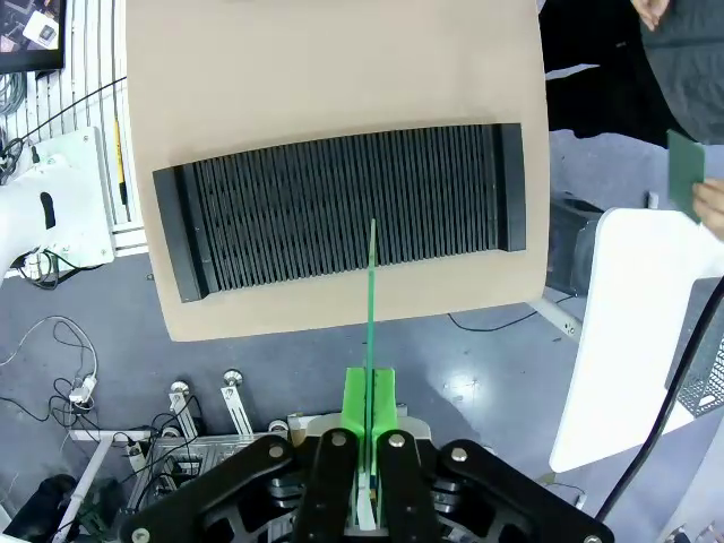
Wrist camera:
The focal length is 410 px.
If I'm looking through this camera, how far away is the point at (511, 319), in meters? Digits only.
1.686
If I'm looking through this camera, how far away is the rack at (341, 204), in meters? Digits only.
0.520
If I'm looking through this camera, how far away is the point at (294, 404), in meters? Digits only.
1.647
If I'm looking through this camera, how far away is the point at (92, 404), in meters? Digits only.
1.531
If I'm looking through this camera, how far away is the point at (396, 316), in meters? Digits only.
0.603
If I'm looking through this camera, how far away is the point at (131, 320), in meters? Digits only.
1.437
